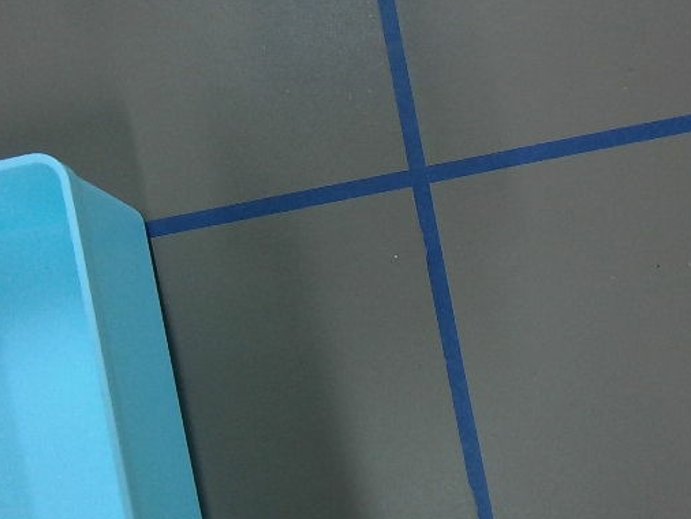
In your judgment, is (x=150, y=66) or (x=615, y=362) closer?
(x=615, y=362)

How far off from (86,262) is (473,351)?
0.214 m

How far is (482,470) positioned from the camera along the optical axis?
36.5cm

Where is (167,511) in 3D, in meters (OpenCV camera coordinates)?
(-0.088, 0.125, 0.317)

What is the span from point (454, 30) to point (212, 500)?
314 mm

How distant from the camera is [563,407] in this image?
0.363m

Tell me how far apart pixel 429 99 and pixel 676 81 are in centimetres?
14.7

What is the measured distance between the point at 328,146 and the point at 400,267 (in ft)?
0.276

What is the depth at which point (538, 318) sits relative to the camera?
366 mm

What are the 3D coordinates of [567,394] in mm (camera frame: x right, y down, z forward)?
(130, 79, 363)

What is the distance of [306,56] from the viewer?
0.381m

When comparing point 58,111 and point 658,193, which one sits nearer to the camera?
point 658,193

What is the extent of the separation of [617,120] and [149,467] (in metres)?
0.319

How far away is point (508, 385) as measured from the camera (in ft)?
1.200

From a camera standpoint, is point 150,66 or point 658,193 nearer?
point 658,193

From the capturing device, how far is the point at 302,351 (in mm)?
376

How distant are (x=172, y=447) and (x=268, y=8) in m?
0.261

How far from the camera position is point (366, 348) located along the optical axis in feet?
1.223

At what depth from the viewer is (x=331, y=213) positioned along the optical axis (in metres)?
0.377

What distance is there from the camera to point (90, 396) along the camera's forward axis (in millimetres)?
382

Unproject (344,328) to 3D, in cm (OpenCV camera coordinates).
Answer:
(0.0, 4.1, 37.4)
